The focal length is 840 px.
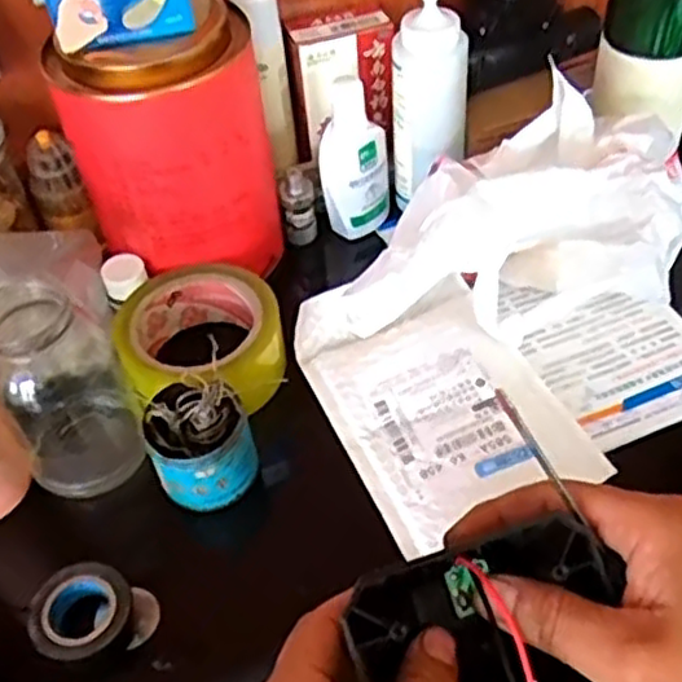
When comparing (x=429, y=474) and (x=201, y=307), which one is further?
(x=201, y=307)

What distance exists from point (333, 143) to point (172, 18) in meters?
0.143

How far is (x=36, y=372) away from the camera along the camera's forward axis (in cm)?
44.4

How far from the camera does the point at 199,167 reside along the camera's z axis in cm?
51.9

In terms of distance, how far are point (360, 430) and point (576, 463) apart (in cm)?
12.7

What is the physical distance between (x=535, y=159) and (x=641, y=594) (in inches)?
11.57

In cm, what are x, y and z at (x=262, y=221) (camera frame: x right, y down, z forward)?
(-5.5, -8.4, 59.3)

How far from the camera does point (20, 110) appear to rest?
0.580 metres

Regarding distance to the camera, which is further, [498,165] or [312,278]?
[312,278]

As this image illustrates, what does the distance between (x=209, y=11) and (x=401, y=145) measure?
0.162 metres

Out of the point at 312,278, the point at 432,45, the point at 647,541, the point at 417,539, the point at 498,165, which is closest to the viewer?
the point at 647,541

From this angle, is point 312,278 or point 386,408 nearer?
point 386,408

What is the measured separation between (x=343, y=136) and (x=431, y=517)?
27.3 centimetres

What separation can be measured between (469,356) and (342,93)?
0.203 metres

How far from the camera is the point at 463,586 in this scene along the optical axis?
0.987 feet

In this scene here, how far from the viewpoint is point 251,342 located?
0.522 m

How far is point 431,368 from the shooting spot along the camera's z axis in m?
0.514

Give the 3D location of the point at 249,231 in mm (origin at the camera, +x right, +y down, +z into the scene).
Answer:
(-62, -74, 569)

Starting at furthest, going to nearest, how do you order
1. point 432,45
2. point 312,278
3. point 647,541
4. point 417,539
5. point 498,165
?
point 312,278 > point 432,45 > point 498,165 > point 417,539 > point 647,541

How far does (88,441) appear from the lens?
1.557 feet

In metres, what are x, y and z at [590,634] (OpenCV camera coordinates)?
(0.082, 0.097, 0.271)

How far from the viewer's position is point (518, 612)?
0.953 feet

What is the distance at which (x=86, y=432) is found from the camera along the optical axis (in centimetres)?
47.2
